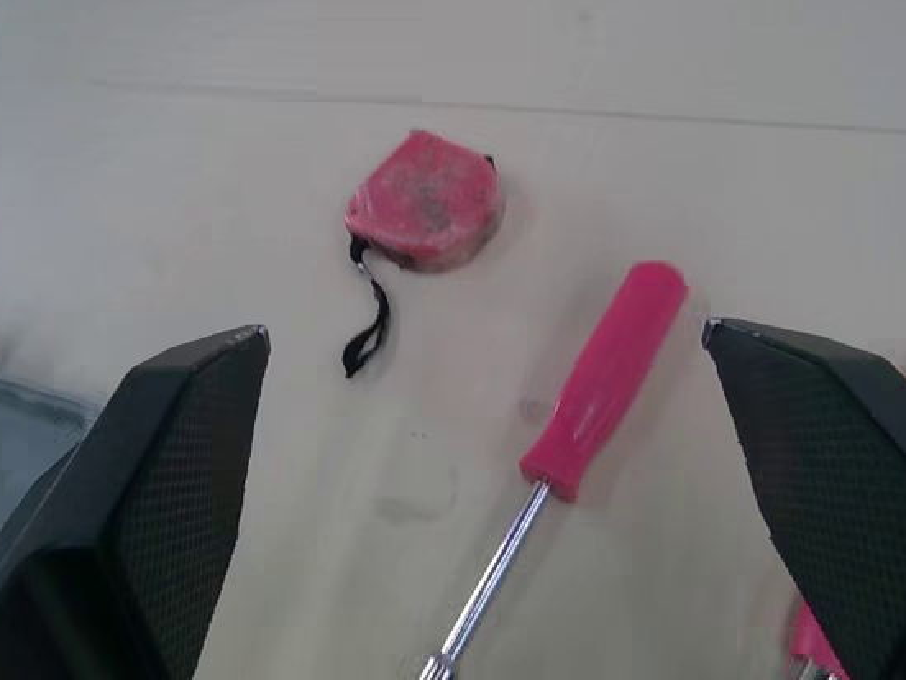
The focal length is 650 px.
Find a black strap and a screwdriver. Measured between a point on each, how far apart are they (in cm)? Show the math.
Black strap: pixel (353, 358), depth ≈ 24.1 cm
Screwdriver: pixel (613, 363), depth ≈ 20.5 cm
Offset across the image ≈ 8.6 cm
Depth offset = 24.1 − 20.5 = 3.6 cm
Total distance = √(offset across the image² + depth offset²) = √(8.6² + 3.6²) = 9.3 cm
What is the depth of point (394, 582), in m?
0.193
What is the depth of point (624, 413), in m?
0.201
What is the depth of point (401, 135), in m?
0.320
